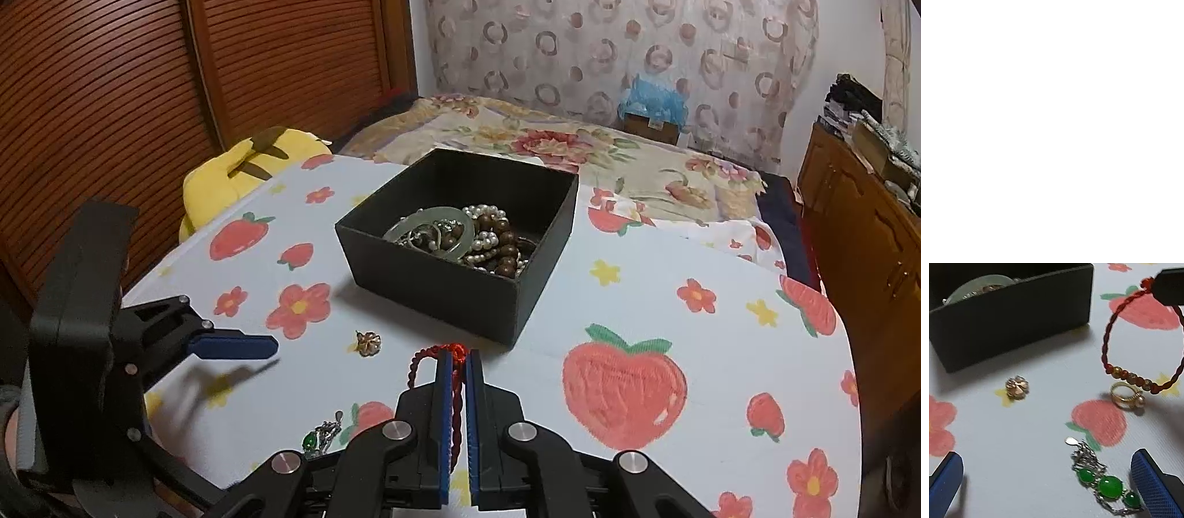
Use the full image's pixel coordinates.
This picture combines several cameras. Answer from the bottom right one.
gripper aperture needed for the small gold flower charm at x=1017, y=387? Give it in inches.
0.6 in.
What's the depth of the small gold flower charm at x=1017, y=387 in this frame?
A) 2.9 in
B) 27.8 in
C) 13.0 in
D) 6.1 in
D
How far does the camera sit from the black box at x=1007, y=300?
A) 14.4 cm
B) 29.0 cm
A
